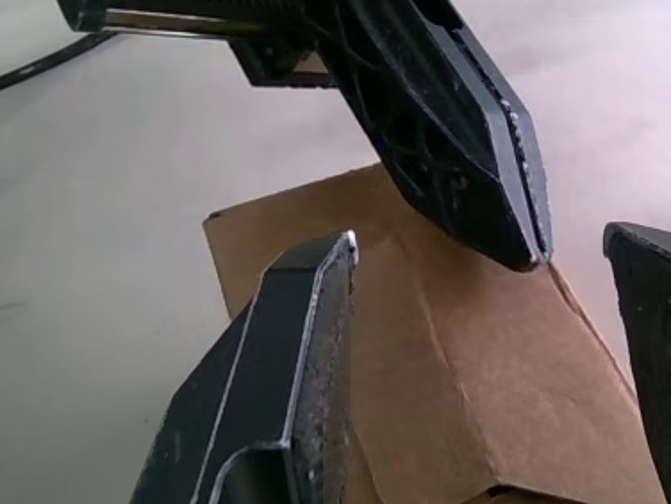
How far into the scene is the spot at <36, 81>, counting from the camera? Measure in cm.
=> Roughly 26.6 cm
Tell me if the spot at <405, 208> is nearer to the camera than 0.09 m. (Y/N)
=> N
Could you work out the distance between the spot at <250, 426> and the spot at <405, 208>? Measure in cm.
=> Roughly 8.7 cm
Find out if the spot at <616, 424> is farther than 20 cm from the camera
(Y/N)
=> N
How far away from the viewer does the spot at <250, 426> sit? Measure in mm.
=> Roughly 64 mm
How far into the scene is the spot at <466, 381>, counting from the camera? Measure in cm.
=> Roughly 12.0 cm
